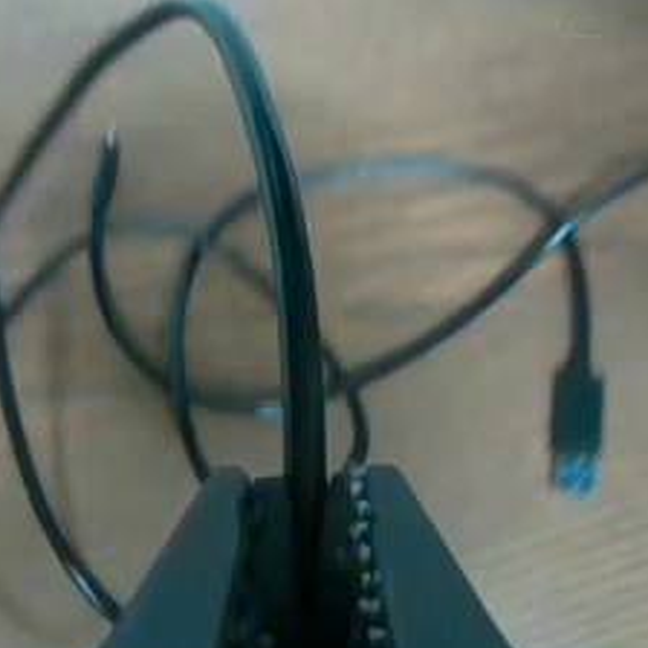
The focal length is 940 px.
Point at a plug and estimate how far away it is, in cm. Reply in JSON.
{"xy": [580, 386], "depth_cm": 31.7}
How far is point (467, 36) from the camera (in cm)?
39.2
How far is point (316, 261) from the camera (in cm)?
33.7
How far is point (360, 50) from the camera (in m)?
0.386
